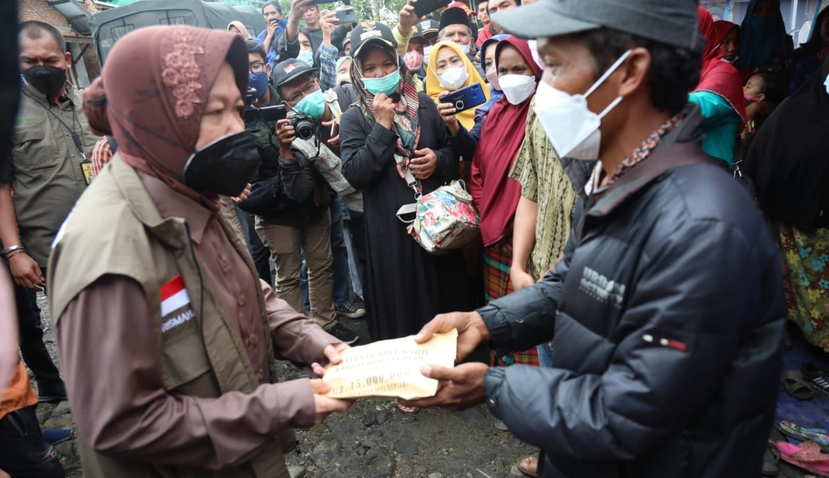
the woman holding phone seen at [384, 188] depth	8.1 feet
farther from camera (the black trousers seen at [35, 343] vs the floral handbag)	The black trousers
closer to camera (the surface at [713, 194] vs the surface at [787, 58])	The surface at [713, 194]
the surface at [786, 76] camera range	11.2 feet
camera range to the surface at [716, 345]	3.5 feet
